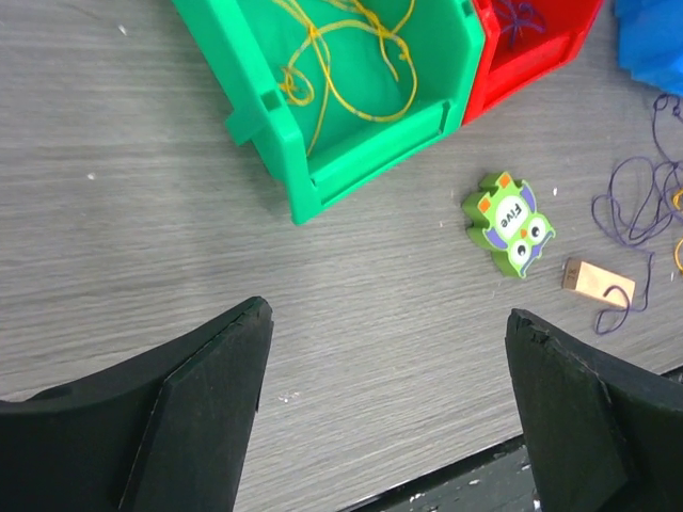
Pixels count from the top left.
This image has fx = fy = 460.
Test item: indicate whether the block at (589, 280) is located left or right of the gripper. right
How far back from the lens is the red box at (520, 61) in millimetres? 293
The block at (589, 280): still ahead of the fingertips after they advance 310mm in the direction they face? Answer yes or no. No.
